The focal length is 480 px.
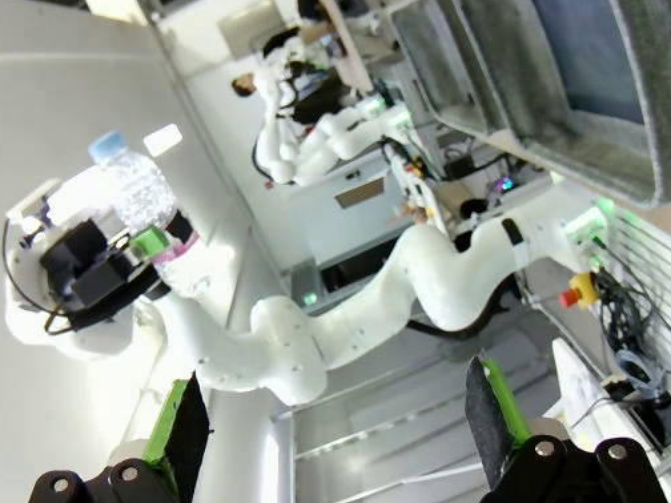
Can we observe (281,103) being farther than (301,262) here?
No

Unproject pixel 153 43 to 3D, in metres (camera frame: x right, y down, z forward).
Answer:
(-2.106, -2.447, 5.075)

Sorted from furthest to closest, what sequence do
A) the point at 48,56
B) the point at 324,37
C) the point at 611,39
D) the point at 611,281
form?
the point at 48,56 > the point at 324,37 > the point at 611,281 > the point at 611,39

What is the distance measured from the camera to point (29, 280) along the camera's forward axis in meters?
0.460

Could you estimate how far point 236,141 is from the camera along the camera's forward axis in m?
5.745

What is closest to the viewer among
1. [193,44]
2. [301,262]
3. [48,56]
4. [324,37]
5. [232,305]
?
[324,37]

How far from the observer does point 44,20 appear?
280.5 cm

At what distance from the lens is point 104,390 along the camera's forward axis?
2.074 m

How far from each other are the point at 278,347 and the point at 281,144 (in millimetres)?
1601

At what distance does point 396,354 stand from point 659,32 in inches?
162.89

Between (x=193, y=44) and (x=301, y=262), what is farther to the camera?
(x=301, y=262)

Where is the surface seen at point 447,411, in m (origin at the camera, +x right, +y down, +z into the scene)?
(0.860, 1.214, 3.505)

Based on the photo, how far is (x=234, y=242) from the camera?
4.990 metres

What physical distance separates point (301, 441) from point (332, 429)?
0.262 m

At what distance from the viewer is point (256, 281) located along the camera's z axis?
197.49 inches

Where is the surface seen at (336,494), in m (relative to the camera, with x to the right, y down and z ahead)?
(0.016, 1.706, 3.141)

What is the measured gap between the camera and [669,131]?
0.292 meters

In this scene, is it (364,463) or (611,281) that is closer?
(611,281)

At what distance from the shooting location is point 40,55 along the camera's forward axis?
2.626m

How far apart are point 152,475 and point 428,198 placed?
2.424 m

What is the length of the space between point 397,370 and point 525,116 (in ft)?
12.178

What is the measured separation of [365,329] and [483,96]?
0.478m

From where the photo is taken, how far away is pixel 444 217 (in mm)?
2418
